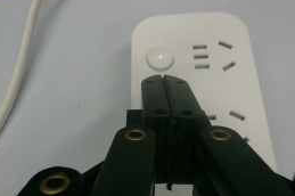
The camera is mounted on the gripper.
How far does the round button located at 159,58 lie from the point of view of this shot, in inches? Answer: About 5.5in
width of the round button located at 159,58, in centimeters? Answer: About 1.5cm
